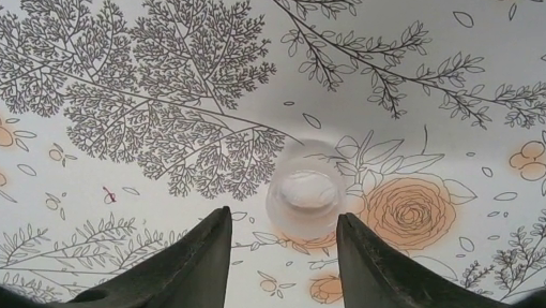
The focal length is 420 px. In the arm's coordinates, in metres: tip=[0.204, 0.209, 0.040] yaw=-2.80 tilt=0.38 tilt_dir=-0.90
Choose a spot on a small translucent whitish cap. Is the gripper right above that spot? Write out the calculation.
Small translucent whitish cap: at (307, 195)
Where the gripper would land: (293, 174)
Gap right in the picture ~ 0.006 m
Gap up in the picture ~ -0.011 m
Picture right, in the arm's axes = (cos(yaw), sin(yaw)) = (cos(-2.80), sin(-2.80)) = (-0.942, -0.335)
Picture up, in the arm's axes = (-sin(yaw), cos(yaw)) = (0.335, -0.942)
Move = gap right * picture right + gap up * picture up = 0.006 * (-0.942, -0.335) + (-0.011) * (0.335, -0.942) = (-0.009, 0.008) m
New position = tip + move = (0.204, 0.209) + (-0.009, 0.008) = (0.195, 0.217) m
Distance to move = sqrt((-0.009)**2 + 0.008**2) = 0.012 m
Lined up (within 0.02 m)? 0.012 < 0.02, so yes
